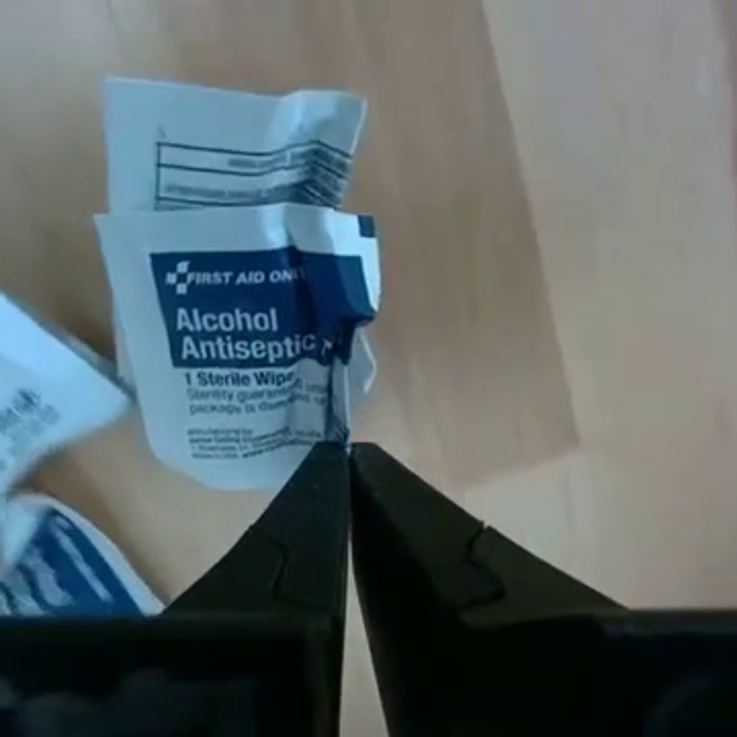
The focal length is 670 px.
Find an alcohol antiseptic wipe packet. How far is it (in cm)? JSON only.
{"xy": [211, 146], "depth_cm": 9.4}
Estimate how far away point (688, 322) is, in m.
0.115
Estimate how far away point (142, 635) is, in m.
0.034
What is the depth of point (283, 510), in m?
0.079
